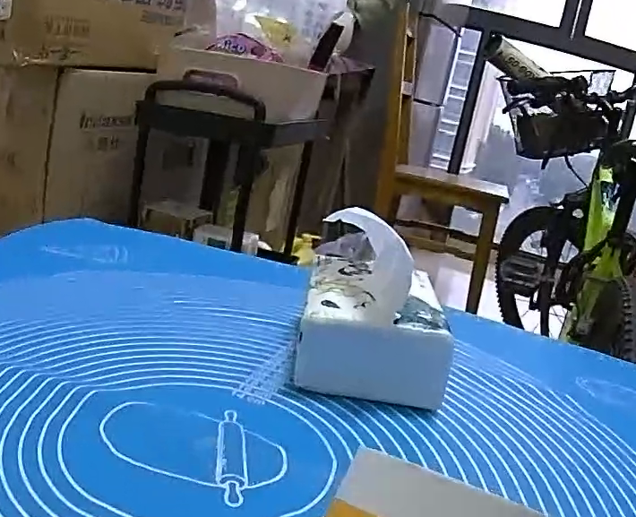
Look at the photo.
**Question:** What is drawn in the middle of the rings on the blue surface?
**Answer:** A white outline of a rolling pin is drawn there.

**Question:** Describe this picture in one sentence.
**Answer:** A box of tissues sits on a blue mat in a cluttered room, with cardboard boxes, a black cart, a wooden chair and a bicycle in the background.

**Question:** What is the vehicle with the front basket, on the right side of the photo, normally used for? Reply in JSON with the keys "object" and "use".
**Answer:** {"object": "bicycle", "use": "riding from place to place"}

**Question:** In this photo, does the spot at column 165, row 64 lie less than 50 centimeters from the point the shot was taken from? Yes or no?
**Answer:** No.

